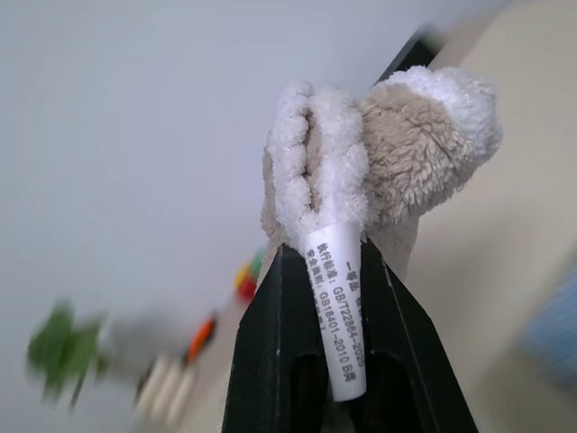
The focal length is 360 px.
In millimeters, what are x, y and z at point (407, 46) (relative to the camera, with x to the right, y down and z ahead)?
(185, -259, 541)

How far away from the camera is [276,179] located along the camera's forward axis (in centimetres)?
8.7

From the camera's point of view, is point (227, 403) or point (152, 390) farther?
point (152, 390)

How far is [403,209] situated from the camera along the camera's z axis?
96 mm

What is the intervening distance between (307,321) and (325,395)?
1.3 centimetres

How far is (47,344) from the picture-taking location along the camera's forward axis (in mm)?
528

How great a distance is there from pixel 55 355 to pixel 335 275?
2.010ft

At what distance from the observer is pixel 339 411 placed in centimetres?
6.2

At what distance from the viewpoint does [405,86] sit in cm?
10.5

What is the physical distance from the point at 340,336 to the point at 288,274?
0.57 inches

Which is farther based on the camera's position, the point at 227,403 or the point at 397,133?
the point at 397,133

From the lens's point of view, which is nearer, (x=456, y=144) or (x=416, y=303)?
(x=416, y=303)

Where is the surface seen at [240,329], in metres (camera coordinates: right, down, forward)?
(-0.008, 0.020, 0.063)

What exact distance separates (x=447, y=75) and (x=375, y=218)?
4.8 centimetres

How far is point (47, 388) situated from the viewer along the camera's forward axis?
54.5cm

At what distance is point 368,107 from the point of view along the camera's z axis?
103mm

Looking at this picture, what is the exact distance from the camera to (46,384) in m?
0.55

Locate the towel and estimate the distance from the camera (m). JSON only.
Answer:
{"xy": [416, 153], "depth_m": 0.094}
